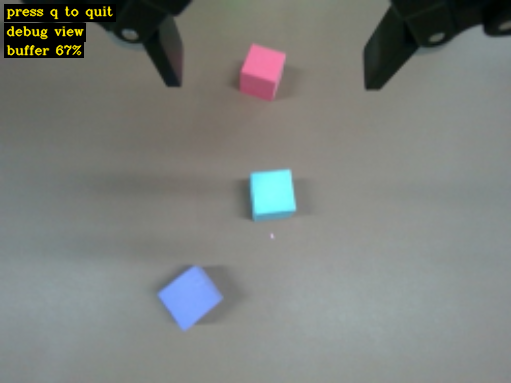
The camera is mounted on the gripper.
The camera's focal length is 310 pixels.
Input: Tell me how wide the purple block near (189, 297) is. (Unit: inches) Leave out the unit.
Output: 2.6
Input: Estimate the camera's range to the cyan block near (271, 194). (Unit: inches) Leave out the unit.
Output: 17.7
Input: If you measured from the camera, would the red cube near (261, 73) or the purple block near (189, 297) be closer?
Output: purple block
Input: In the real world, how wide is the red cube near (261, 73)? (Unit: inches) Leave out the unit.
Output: 2.6
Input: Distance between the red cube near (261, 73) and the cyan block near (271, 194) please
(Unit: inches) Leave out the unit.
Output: 8.2
